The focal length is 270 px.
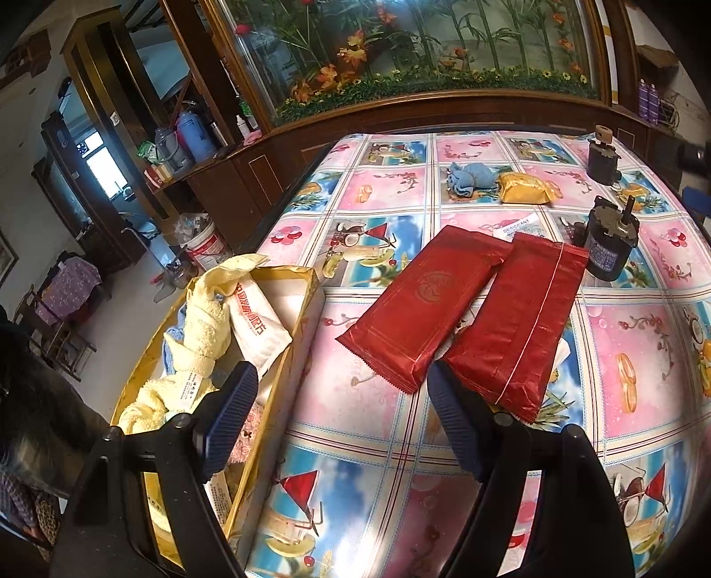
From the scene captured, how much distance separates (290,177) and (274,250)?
126.0 cm

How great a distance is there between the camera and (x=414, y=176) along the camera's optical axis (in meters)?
0.409

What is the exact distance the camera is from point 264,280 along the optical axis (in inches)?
11.32

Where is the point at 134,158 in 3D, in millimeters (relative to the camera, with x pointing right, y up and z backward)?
(-1513, 979, -1399)

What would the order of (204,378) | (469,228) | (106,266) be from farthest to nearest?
(106,266), (469,228), (204,378)

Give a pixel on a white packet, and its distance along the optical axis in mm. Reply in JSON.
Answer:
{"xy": [256, 325], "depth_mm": 221}

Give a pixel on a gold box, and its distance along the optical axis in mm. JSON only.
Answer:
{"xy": [307, 311], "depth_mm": 239}

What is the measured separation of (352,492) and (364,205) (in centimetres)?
35.5

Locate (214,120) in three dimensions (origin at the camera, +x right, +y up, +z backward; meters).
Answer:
(-0.751, 1.012, -1.260)

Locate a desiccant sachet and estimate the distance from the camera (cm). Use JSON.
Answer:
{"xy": [518, 225], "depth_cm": 25.7}

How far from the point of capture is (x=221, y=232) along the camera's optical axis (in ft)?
5.664

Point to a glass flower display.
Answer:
(422, 58)

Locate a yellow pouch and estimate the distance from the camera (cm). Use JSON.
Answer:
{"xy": [522, 194], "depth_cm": 27.8}

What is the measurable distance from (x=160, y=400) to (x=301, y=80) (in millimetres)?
1445

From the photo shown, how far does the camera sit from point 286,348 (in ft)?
0.667

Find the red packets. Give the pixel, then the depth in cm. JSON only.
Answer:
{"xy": [542, 305], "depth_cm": 16.8}

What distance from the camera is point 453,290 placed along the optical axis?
217 millimetres

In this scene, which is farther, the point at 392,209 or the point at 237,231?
the point at 237,231

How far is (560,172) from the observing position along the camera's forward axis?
0.312m

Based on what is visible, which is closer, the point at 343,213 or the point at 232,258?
the point at 232,258

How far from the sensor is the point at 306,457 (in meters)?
0.182

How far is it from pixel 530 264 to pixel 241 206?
158.8 cm

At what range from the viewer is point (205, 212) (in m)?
1.743
